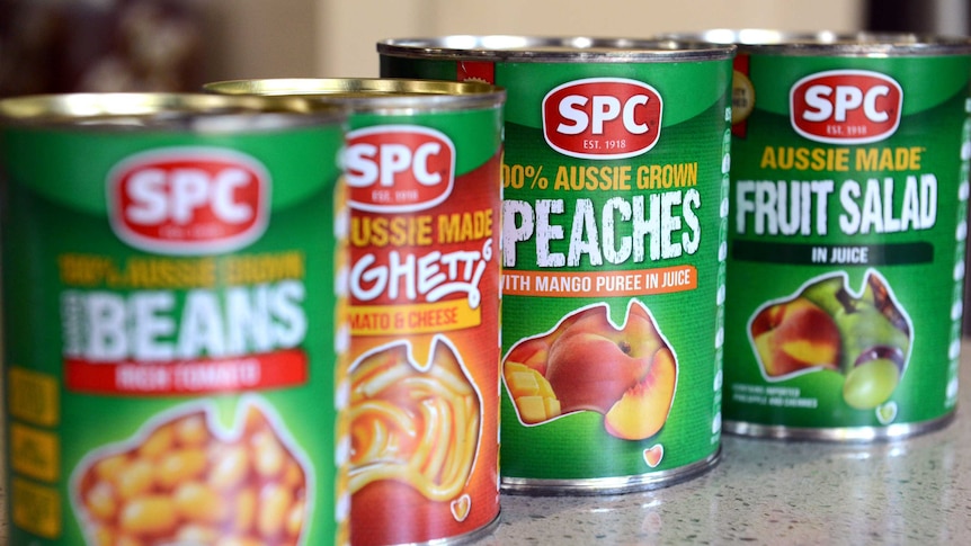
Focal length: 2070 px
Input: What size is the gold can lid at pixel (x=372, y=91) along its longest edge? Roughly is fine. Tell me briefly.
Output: It measures roughly 8 cm.
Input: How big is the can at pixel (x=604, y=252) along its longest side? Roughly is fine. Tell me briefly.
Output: Around 12 cm, longest side.
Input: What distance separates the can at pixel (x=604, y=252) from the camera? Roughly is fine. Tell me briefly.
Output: About 54 cm.
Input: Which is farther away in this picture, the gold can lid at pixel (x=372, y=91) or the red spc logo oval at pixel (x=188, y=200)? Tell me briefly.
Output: The gold can lid.
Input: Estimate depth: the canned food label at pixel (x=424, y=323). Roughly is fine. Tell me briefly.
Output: 50 cm from the camera.
